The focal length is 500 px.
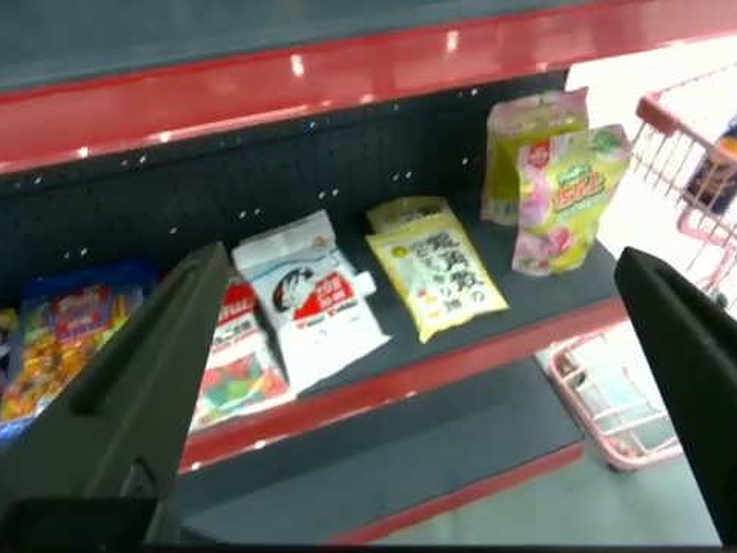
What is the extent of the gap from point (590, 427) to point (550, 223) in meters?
0.499

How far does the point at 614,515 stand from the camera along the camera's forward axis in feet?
3.197

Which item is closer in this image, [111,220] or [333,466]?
[111,220]

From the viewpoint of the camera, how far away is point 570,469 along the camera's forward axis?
1.034 meters

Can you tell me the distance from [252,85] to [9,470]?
0.871 feet

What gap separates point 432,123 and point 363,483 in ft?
2.061

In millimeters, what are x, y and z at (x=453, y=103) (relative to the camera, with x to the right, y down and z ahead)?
(124, -249, 725)

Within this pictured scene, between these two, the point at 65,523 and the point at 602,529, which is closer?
the point at 65,523

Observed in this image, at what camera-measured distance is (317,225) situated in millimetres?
709

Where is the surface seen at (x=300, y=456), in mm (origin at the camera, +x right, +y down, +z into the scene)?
(-126, 336, 931)

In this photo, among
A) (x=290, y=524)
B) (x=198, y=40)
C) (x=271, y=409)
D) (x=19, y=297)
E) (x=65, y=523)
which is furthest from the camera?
(x=290, y=524)

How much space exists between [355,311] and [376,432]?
1.346 feet

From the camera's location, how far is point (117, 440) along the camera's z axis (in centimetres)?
7.4

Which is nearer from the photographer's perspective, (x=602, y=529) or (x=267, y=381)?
(x=267, y=381)

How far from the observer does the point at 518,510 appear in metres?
0.977

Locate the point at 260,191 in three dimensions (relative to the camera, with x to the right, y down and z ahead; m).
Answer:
(-0.152, -0.119, 0.717)

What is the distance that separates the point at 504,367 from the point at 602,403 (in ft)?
0.976

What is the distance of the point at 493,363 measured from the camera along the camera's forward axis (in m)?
0.673

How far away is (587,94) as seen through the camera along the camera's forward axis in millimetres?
710

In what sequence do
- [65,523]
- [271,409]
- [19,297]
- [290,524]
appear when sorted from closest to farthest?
1. [65,523]
2. [271,409]
3. [19,297]
4. [290,524]

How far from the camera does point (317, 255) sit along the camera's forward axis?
0.684m

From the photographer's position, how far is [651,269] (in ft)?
0.371

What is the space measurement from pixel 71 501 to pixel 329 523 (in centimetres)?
89.2
